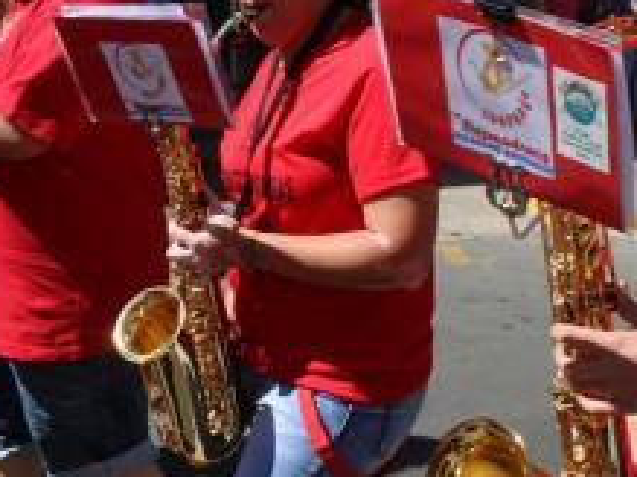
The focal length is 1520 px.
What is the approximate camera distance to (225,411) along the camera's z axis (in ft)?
11.6

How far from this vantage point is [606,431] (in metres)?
2.62

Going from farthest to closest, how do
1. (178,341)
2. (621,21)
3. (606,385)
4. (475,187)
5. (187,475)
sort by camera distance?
(475,187)
(187,475)
(178,341)
(621,21)
(606,385)

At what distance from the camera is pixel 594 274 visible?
94.6 inches

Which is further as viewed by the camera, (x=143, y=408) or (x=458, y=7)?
(x=143, y=408)

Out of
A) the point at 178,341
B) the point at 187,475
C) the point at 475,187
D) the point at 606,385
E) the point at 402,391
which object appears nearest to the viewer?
the point at 606,385

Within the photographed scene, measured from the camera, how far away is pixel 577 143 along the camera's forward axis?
2.10 metres

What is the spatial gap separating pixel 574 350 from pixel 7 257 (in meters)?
1.94

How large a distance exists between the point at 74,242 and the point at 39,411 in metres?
0.42

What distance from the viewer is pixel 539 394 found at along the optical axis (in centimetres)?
613

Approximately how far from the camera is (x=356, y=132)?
2848 mm

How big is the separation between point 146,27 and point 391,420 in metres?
0.96

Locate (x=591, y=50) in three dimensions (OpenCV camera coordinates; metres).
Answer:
(0.37, -0.25, 2.05)

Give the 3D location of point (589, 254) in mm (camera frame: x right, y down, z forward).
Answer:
(429, 25, 2401)

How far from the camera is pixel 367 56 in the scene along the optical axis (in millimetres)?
2882

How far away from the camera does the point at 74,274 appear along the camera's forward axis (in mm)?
3567

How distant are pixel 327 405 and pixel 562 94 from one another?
0.99m

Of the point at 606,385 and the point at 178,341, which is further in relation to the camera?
the point at 178,341

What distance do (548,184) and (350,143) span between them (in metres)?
0.76

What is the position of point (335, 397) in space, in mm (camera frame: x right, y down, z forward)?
(33, 302, 2889)

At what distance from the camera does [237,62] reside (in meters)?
12.6

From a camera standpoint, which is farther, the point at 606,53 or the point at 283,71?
the point at 283,71

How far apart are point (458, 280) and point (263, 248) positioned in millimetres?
5702
